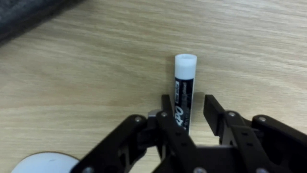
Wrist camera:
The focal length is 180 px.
### Give me the depth of the marker located at 184,93. Report lengths in cm. Answer in a sentence.
The marker located at 184,93 has a depth from the camera of 15.5 cm.

### Give me the depth of point 64,87. Report lengths in cm. Answer in a sentence.
Point 64,87 has a depth from the camera of 16.2 cm.

### Give me the depth of point 291,93. Report lengths in cm. Answer in a sentence.
Point 291,93 has a depth from the camera of 18.0 cm.

### Give me the depth of point 55,158. Report lengths in cm. Answer in a sentence.
Point 55,158 has a depth from the camera of 18.6 cm.

### Give me the depth of point 23,24. Report lengths in cm. Answer in a sentence.
Point 23,24 has a depth from the camera of 11.9 cm.

